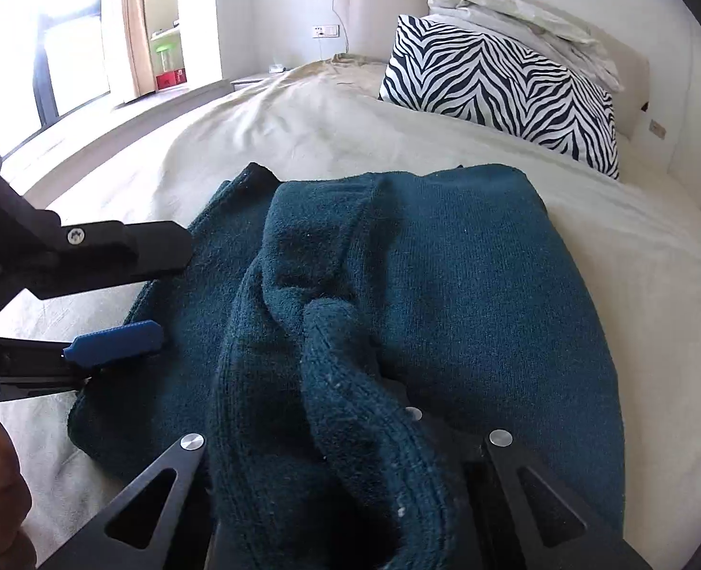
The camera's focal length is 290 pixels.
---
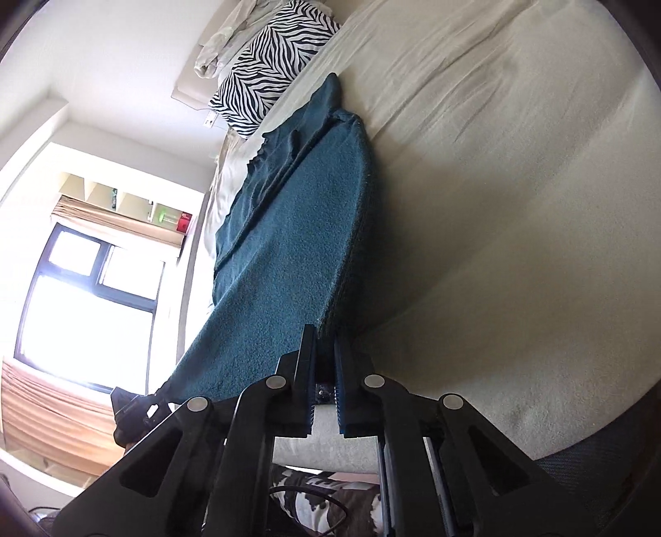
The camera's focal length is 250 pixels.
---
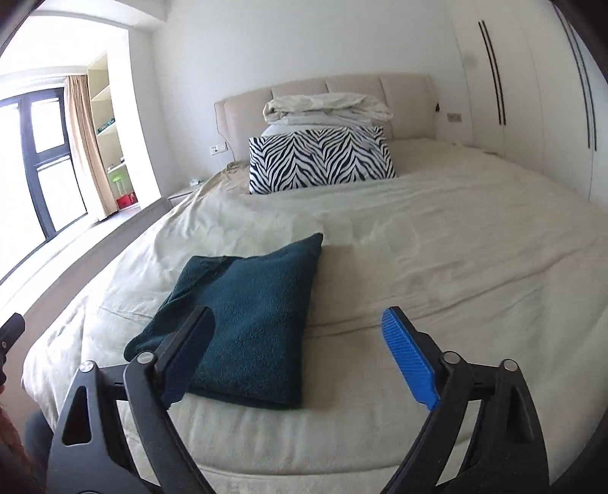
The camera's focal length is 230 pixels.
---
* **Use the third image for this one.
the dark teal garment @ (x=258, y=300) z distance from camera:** 12 inches
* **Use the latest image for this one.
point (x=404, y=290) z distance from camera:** 12 inches
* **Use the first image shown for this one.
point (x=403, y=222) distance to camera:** 6 inches
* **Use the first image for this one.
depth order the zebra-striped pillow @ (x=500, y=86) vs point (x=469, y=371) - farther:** the zebra-striped pillow @ (x=500, y=86)
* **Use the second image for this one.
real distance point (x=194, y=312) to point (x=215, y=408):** 24 inches
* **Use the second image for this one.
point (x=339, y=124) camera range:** 11 inches
